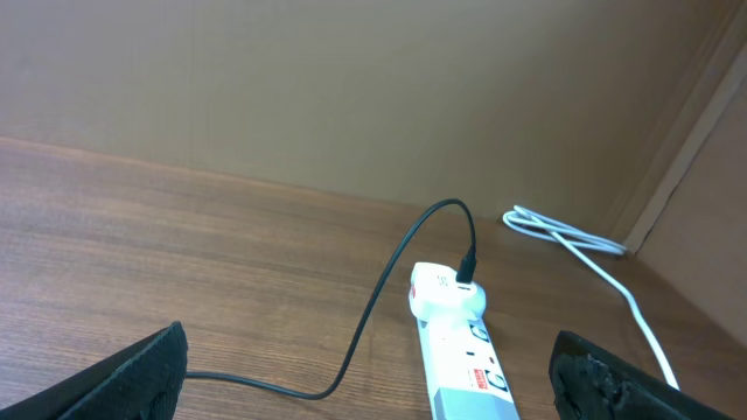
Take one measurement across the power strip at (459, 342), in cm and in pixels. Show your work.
Physical size ≈ 6.6 cm
Endpoints: (421, 350), (490, 336)
Size in pixels = √((490 − 421)² + (350 − 336)²) = 70 px
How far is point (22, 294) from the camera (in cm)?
31.4
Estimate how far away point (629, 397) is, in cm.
6.8
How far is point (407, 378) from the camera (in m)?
0.317
